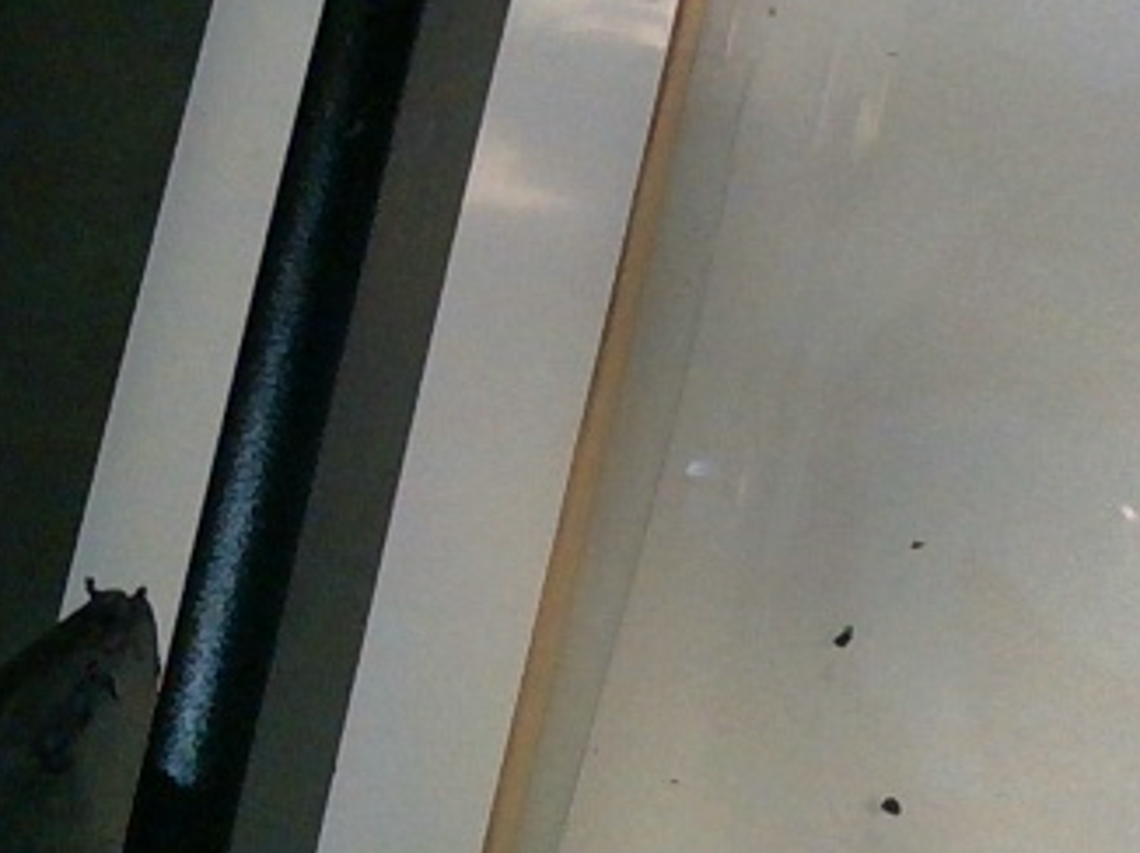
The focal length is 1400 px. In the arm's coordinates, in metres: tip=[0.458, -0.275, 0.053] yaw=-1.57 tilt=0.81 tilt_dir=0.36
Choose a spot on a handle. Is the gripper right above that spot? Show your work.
Handle: at (302, 358)
Where the gripper would land: (934, 680)
Gap right in the picture ~ -0.018 m
Gap up in the picture ~ 0.017 m
Picture right, in the arm's axes = (cos(yaw), sin(yaw)) = (cos(-1.57), sin(-1.57)) = (0.001, -1.000)
Picture up, in the arm's axes = (-sin(yaw), cos(yaw)) = (1.000, 0.001)
Move = gap right * picture right + gap up * picture up = -0.018 * (0.001, -1.000) + 0.017 * (1.000, 0.001) = (0.017, 0.018) m
Goal = tip + move = (0.458, -0.275) + (0.017, 0.018) = (0.475, -0.257) m
Distance to move = sqrt(0.017**2 + 0.018**2) = 0.025 m
Lined up (within 0.02 m)? 0.025 >= 0.02, so no
